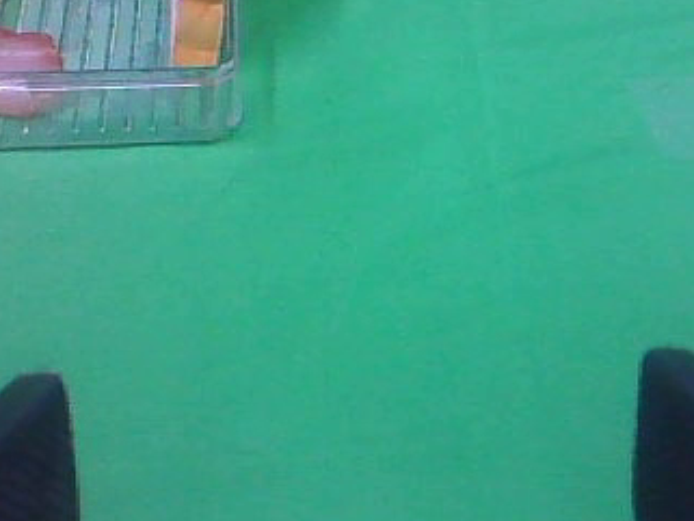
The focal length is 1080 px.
### If you measured from the camera, would the point at 662,18 or the point at 621,342 be closer?
1. the point at 621,342
2. the point at 662,18
1

### what depth is the point at 561,260 at
1. 91cm
2. 132cm
3. 43cm
4. 63cm
3

### Taking depth into account, what's the distance between the point at 450,195 and the point at 571,301?
1. 3cm
2. 7cm
2

### Tell me the distance from the viewpoint to the point at 450,195.
1. 22cm
2. 45cm
2

### Find the distance between the point at 74,193 and the camera.
1. 21cm
2. 15cm
3. 45cm
4. 31cm
3

### What depth does the camera see the point at 571,301 at?
1. 29cm
2. 42cm
2

### So how far away from us is the point at 102,143 in this picture?
1. 46cm
2. 98cm
3. 22cm
1

